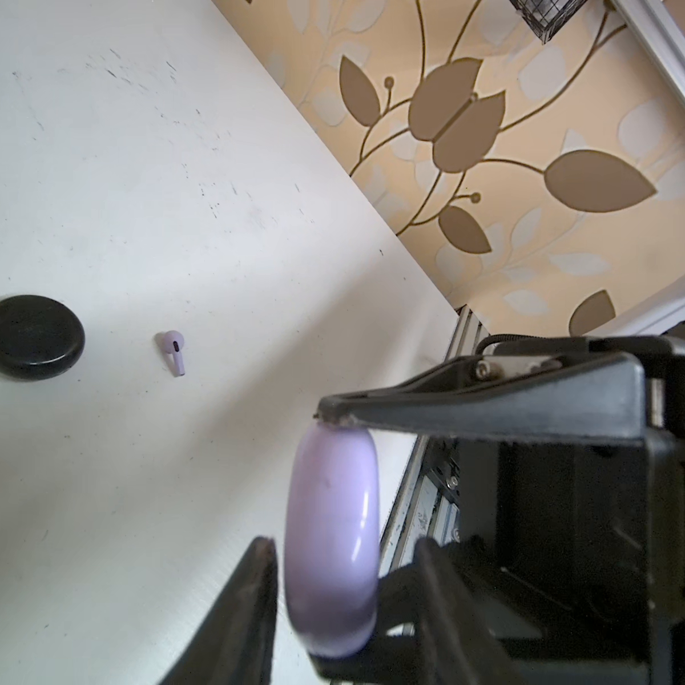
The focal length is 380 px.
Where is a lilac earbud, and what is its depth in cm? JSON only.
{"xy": [170, 338], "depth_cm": 28.1}
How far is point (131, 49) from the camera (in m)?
0.431
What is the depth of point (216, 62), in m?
0.547
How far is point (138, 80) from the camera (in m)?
0.414
